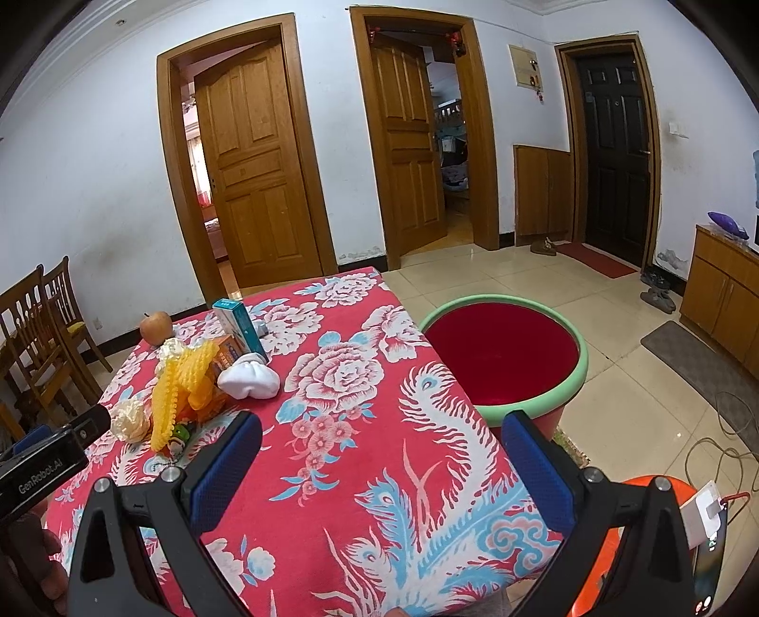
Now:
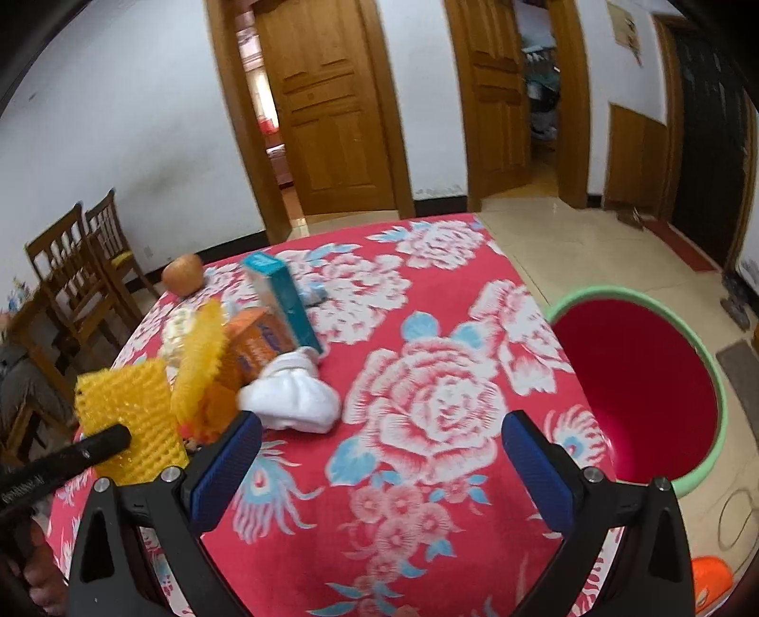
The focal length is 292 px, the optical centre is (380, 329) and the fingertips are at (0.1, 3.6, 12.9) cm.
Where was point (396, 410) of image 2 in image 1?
[315, 381]
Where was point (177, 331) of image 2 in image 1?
[171, 351]
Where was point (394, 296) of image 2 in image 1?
[313, 325]
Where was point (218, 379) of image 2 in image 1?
[203, 372]
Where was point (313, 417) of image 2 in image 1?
[265, 382]
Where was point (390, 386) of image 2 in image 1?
[311, 370]
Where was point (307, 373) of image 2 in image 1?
[259, 363]
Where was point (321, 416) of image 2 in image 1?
[270, 382]
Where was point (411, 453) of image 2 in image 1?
[325, 399]
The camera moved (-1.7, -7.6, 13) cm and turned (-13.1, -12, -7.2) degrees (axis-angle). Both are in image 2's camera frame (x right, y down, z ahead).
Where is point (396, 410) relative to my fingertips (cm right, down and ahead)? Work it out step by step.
In image 1: (315, 381)
Lens distortion: small
Without the rotation = (315, 381) rotated by (13.1, 12, 7.2) degrees = (376, 309)
Disparity in y = 309 - 410 = -101 px
Pixels from centre = 309 - 329 = -20 px
Depth = (focal length * move down - pixels from centre * move ahead) / disparity = (292 * (-7.6) - (-20) * 13) / (-101) = (-2219.2 - (-260)) / (-101) = -1959.2 / (-101) = 19.4 cm
Right of the camera = (x - centre x) * depth / focal length = (396 - 380) * 19.4 / 292 = 1.1 cm
Down from the camera = (y - centre y) * depth / focal length = (410 - 329) * 19.4 / 292 = 5.4 cm
From the fingertips = (right, down, depth) - fingertips = (1.1, 5.4, 19.4) - (0.1, 3.6, 12.9) = (1.0, 1.8, 6.5) cm
If I closed now, would that point be between the fingertips? no
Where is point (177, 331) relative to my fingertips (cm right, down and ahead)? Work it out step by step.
In image 1: (171, 351)
Lens distortion: too large to triangulate
Estimated depth: about 20.6 cm
Right of the camera: about -17.4 cm
Down from the camera: about 0.1 cm
From the fingertips = (right, down, depth) - fingertips = (-17.4, 0.1, 20.6) - (0.1, 3.6, 12.9) = (-17.5, -3.5, 7.7) cm
If I closed now, would that point be between the fingertips? no
